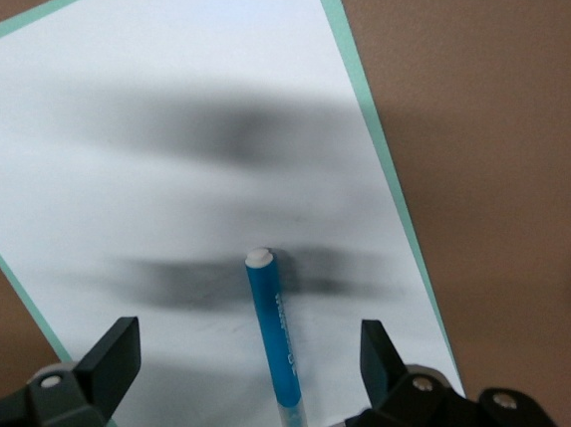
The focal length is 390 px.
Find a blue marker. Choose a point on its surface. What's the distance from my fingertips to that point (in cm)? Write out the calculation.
Where the fingertips would meet: at (254, 330), depth: about 16.4 cm
Blue marker: at (260, 260), depth: about 20.8 cm
Forward = object depth - fingertip depth = 20.8 - 16.4 = 4.4 cm
Right of the fingertips: about 0.1 cm
Down from the fingertips: about -2.2 cm
Total distance = sqrt(forward^2 + right^2 + down^2) = sqrt(4.4^2 + 0.1^2 + (-2.2)^2) = 4.9 cm
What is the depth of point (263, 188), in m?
0.207
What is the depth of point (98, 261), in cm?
21.4
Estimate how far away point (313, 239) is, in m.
0.215
